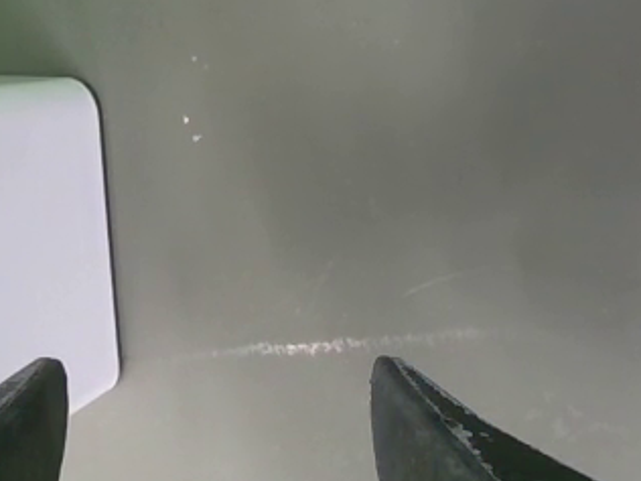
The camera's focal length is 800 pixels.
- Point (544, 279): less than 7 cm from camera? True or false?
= false
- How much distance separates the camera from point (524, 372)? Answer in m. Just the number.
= 0.17
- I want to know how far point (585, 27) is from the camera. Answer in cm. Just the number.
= 15
